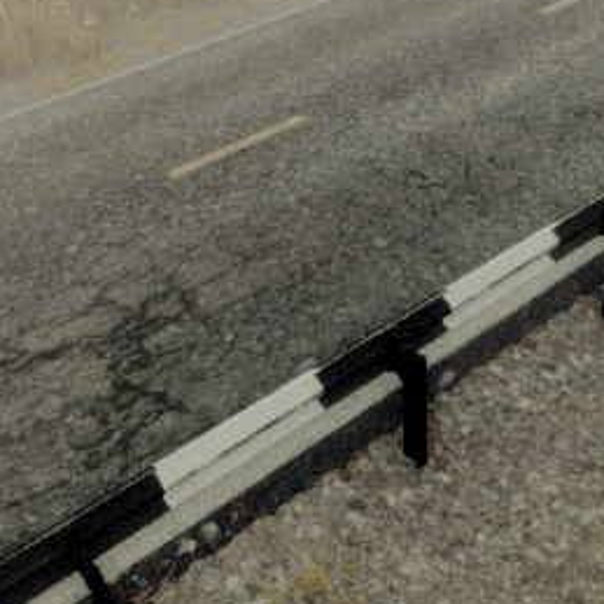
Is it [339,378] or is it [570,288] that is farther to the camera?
[570,288]

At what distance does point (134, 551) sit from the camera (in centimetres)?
412

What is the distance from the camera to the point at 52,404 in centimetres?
506

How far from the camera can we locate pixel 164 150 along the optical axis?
8130 mm

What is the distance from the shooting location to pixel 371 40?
33.6ft

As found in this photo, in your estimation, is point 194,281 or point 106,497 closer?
point 106,497

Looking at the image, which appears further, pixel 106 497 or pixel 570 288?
pixel 570 288

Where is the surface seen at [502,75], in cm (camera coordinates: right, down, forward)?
(225, -254, 878)

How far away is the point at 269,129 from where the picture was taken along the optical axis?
27.1 ft

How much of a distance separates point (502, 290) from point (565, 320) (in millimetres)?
949

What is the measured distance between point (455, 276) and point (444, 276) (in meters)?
0.09

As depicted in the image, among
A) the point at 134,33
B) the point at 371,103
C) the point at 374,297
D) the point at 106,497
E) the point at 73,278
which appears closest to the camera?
the point at 106,497

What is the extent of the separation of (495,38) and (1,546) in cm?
839

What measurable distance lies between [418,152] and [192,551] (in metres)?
4.73

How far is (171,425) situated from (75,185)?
378 centimetres

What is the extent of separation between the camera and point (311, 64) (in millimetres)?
9785

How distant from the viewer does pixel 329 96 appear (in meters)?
8.81

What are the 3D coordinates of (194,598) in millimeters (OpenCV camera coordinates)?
(-595, 1627, 3975)

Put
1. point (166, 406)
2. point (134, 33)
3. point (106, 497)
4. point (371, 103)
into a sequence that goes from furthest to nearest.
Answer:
point (134, 33) → point (371, 103) → point (166, 406) → point (106, 497)

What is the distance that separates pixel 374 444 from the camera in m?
4.77

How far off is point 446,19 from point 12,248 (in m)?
6.87

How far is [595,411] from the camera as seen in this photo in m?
4.89

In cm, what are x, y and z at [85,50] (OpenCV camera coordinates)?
(-342, -391, 1168)
